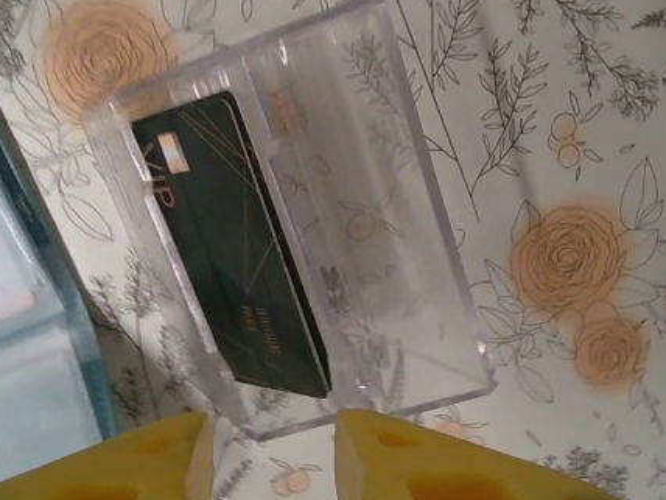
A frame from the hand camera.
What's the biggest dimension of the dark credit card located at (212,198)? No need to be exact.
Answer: 8cm
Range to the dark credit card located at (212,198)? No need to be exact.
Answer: 16cm
